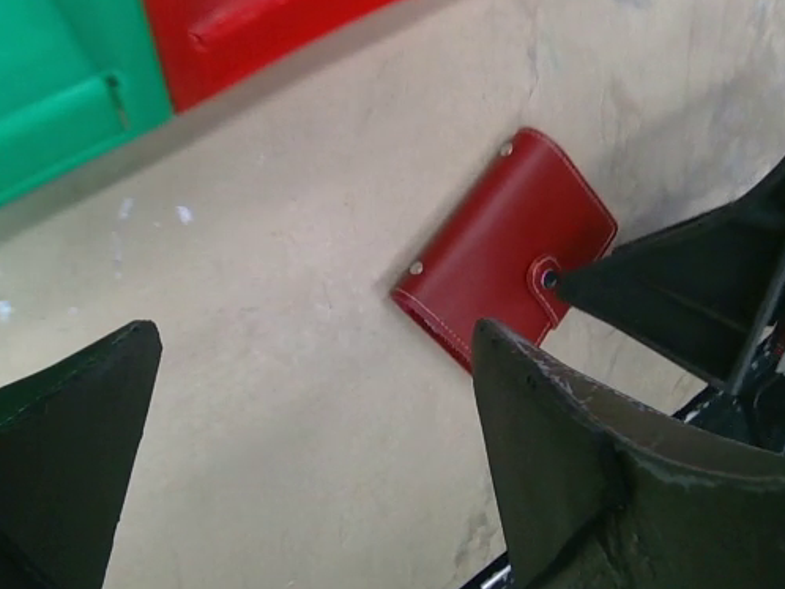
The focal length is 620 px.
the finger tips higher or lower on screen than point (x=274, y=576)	Higher.
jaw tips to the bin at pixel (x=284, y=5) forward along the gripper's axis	10.8 cm.
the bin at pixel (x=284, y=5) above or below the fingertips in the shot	Above.
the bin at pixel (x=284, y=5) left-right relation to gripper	Left.
